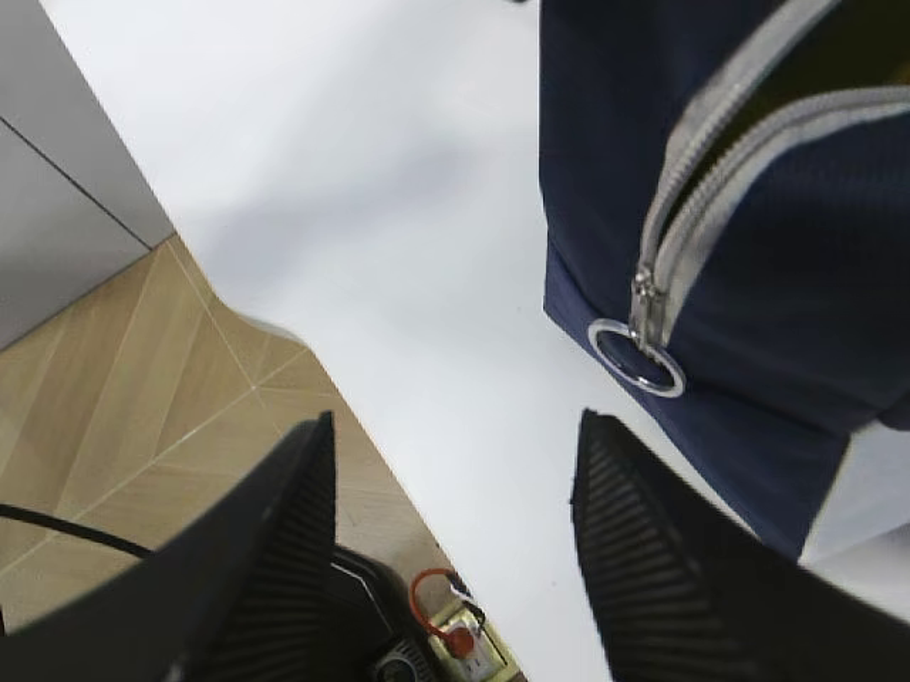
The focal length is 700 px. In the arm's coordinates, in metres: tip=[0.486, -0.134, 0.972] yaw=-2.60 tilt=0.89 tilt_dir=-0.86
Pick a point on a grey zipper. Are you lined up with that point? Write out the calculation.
Grey zipper: pixel (811, 120)
Where the gripper would land if it went straight down: (532, 565)
Gap right in the image ≈ 0.062 m
Gap up in the image ≈ 0.043 m
Image right, in the arm's axes = (cos(yaw), sin(yaw)) = (cos(-2.60), sin(-2.60)) = (-0.857, -0.516)
Image up, in the arm's axes = (-sin(yaw), cos(yaw)) = (0.516, -0.857)
Move = gap right * image right + gap up * image up = 0.062 * (-0.857, -0.516) + 0.043 * (0.516, -0.857) = (-0.031, -0.069) m
Goal = tip + move = (0.486, -0.134) + (-0.031, -0.069) = (0.455, -0.203) m
Distance to move = sqrt((-0.031)^2 + (-0.069)^2) = 0.076 m
Lined up (within 0.02 m)? 0.076 >= 0.02, so no
